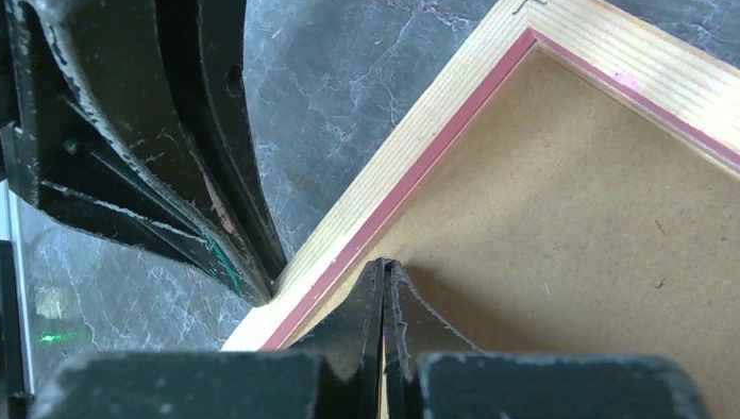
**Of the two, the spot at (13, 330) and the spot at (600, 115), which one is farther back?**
It would be the spot at (13, 330).

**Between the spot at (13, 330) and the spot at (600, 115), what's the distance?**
It's about 427 mm.

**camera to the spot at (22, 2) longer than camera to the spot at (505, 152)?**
no

